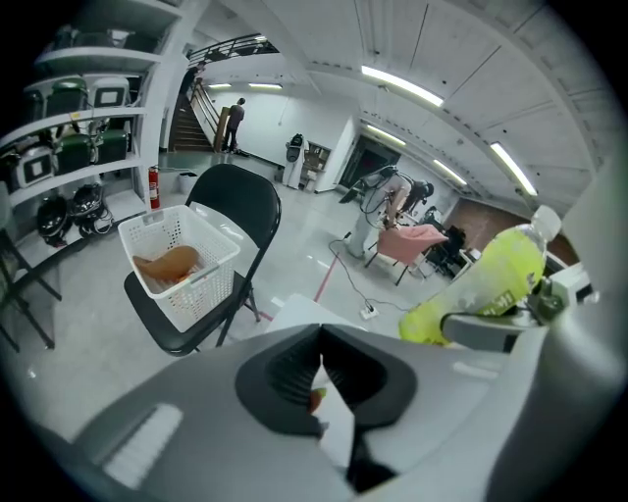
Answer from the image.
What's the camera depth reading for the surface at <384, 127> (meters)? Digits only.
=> 3.379
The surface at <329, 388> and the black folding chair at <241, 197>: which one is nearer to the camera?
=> surface at <329, 388>
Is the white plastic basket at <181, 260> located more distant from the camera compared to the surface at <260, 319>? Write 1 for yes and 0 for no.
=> 0
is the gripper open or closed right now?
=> it looks mostly closed, with something thin and white between its jaws.
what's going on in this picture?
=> it's a wide fisheye view of a big workspace with shelves on the left, a white basket on a black chair, a bottle of yellow-green drink on the right, and a few people in the background.
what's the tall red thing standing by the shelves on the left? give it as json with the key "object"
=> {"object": "fire extinguisher"}
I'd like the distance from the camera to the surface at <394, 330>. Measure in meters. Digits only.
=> 1.150
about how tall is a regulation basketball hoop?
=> the rim is 10 feet off the ground, or about 3.05 meters.
